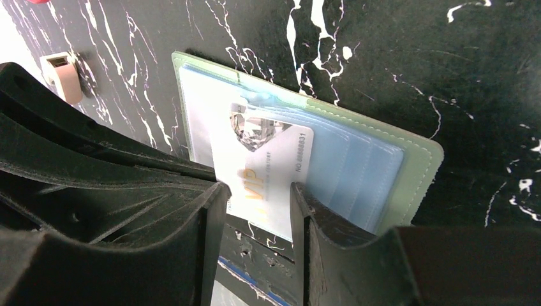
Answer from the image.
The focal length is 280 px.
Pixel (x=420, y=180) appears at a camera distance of 10.5 centimeters.
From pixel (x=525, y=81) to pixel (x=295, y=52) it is 7.8 centimeters.
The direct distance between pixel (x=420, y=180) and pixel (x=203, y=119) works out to 12.7 centimeters.
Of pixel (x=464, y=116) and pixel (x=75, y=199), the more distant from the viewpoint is pixel (x=75, y=199).
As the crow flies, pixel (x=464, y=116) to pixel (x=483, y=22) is 2.8 centimeters.
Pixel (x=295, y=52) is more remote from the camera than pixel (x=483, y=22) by 4.5 centimeters.
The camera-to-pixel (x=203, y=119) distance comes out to 17.7 centimeters.
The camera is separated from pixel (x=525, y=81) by 7.6 centimeters.
